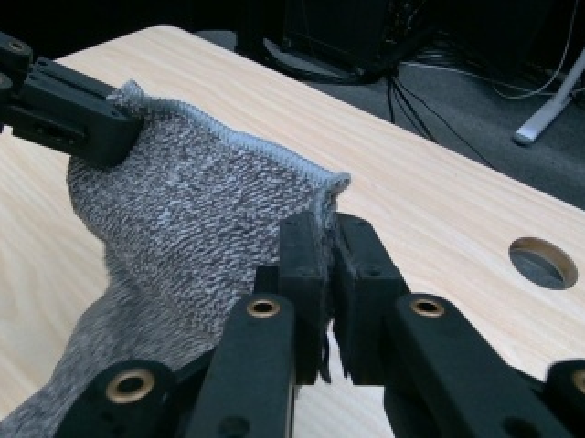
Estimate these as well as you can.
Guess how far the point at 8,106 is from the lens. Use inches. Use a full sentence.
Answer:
The range from the camera to the point at 8,106 is 5.0 inches.
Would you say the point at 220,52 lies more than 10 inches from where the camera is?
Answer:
yep
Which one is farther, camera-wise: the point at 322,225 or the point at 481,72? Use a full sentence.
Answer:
Checking the point at 322,225 against the point at 481,72, the farther from the camera turns out to be the point at 481,72.
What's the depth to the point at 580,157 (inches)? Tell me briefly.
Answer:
The depth at the point at 580,157 is 56.7 inches.
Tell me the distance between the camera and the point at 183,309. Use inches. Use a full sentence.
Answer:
Relative to the camera, the point at 183,309 sits at a depth of 4.2 inches.
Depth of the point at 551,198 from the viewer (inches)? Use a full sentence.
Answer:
Along the camera's viewing axis, the point at 551,198 is 14.0 inches out.
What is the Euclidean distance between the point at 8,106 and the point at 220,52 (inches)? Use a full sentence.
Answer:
The direct distance between the point at 8,106 and the point at 220,52 works out to 16.7 inches.
